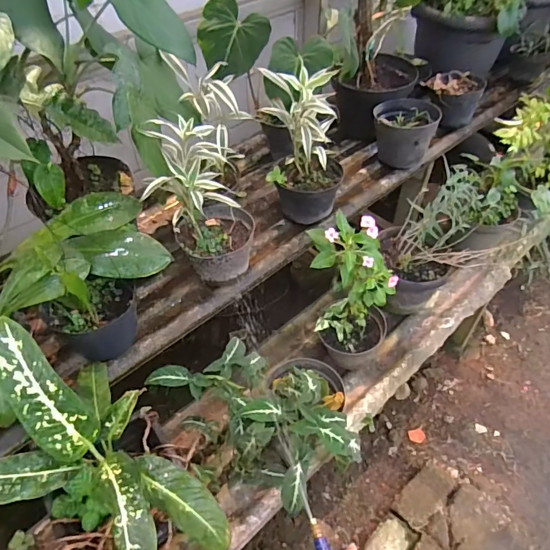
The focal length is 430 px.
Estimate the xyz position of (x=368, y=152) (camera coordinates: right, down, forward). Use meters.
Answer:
(0.307, -0.403, 1.413)

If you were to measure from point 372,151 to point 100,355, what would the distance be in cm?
102.8

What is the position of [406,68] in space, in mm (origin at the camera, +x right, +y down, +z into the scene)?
(443, -698, 1455)

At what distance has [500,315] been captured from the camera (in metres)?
1.906

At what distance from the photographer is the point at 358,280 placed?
989 mm

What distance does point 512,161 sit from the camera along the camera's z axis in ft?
4.469

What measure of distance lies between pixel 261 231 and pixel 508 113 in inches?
45.86

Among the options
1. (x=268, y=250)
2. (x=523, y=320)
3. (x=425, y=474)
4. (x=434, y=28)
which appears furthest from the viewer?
(x=523, y=320)

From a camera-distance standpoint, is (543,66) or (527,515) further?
(543,66)

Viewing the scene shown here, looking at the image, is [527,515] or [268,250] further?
[527,515]

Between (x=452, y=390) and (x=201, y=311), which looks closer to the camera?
(x=201, y=311)

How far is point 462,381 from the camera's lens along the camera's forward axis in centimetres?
170.8

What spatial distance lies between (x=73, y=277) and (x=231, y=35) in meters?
0.706

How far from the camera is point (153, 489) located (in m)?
0.670

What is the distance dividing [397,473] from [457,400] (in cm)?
38.5

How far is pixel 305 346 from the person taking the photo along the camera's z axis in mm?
1265

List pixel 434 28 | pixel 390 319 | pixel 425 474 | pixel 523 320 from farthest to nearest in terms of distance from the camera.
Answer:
pixel 523 320, pixel 434 28, pixel 425 474, pixel 390 319

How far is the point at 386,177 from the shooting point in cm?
131.2

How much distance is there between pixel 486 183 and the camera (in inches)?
54.04

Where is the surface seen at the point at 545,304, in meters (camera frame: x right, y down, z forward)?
(1.218, 0.133, 1.941)

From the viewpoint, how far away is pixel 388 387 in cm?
115.7

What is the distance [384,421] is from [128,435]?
0.994m

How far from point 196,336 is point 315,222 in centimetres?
94.0
